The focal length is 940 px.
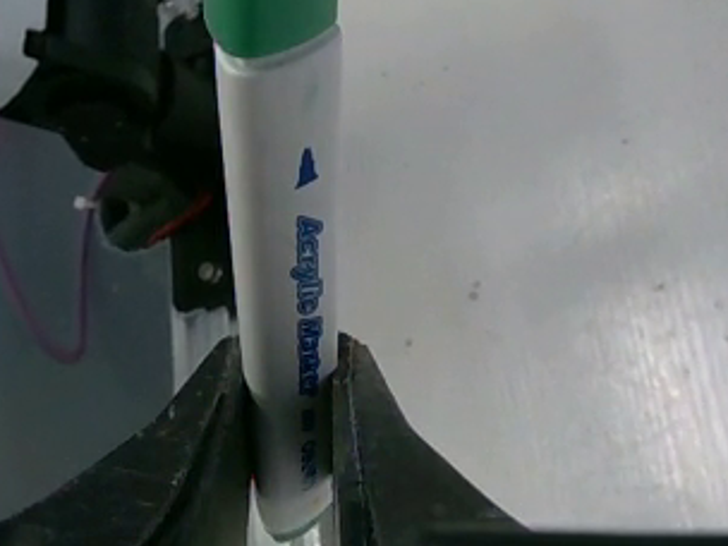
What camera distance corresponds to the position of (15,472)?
589 millimetres

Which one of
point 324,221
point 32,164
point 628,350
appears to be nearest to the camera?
point 324,221

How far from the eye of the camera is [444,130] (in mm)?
466

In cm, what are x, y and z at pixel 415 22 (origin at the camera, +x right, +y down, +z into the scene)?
(2.7, -13.2, 49.5)

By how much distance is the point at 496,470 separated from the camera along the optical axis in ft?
1.324

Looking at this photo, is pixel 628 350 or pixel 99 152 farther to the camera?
pixel 99 152

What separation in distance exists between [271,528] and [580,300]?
0.925 feet

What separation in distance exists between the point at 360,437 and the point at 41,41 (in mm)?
362

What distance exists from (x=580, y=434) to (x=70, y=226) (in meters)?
0.379

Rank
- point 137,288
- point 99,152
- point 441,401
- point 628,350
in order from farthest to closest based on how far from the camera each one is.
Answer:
point 137,288, point 99,152, point 441,401, point 628,350

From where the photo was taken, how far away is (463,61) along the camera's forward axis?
46.9cm

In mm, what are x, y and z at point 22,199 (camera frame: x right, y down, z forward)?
(-244, -52, 661)

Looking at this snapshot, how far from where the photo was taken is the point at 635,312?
0.386 meters

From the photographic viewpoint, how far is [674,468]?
0.362 m

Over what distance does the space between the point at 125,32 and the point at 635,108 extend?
9.33 inches

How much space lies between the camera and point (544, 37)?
445mm

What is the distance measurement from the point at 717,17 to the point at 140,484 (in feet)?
1.228

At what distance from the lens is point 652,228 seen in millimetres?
390

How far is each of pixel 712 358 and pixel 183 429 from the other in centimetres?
30.1

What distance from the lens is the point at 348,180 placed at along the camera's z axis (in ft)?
1.617

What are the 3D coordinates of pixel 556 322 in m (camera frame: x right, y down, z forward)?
(0.081, 0.021, 0.405)

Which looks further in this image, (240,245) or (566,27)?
(566,27)

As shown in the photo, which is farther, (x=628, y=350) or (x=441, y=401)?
(x=441, y=401)
